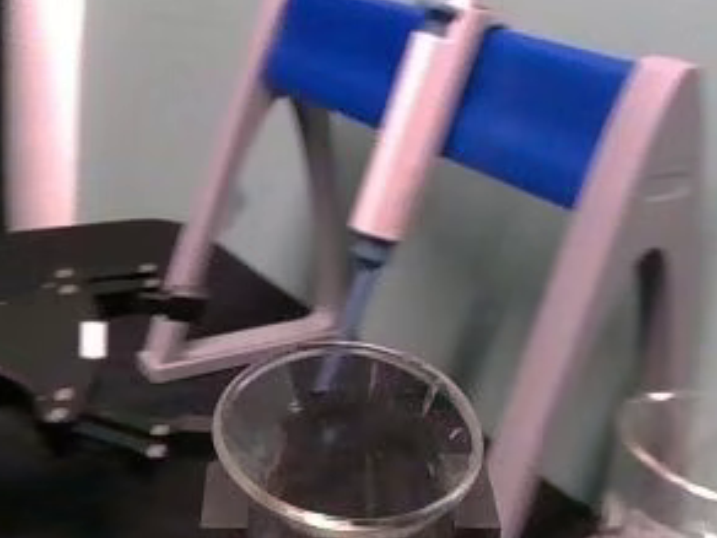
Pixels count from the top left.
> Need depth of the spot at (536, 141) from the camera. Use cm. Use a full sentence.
The range from the camera to the spot at (536, 141) is 44.2 cm.
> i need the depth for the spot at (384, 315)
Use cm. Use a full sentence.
The camera is separated from the spot at (384, 315) by 71.3 cm.
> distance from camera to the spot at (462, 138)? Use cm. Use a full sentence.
From the viewpoint of this photo, the spot at (462, 138) is 47.2 cm away.
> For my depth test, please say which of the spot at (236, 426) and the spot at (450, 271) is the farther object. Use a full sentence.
Of the two, the spot at (236, 426) and the spot at (450, 271), the farther is the spot at (450, 271).
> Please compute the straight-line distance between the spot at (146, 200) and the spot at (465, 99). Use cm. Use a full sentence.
Measured point to point, the spot at (146, 200) and the spot at (465, 99) are 59.6 cm apart.
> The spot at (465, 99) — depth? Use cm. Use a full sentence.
The range from the camera to the spot at (465, 99) is 47.3 cm.
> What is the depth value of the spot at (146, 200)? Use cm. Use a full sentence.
From the look of it, the spot at (146, 200) is 100.2 cm from the camera.
